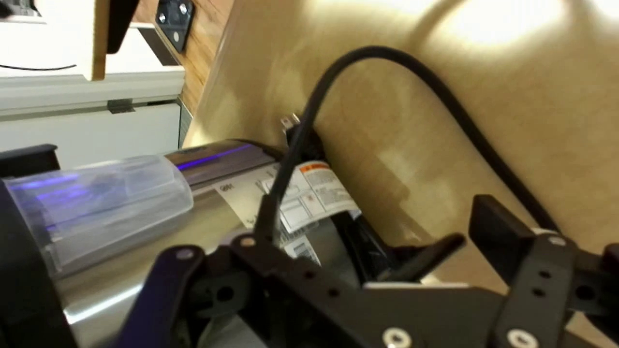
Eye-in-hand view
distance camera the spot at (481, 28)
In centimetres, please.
about 21.1 centimetres
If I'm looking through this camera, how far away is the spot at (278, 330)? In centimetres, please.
about 9.9 centimetres
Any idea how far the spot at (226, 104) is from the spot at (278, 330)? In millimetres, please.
about 338 millimetres
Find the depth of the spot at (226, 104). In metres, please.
about 0.402 metres
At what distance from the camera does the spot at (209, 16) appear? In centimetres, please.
about 174.2 centimetres
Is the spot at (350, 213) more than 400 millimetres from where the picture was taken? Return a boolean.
false
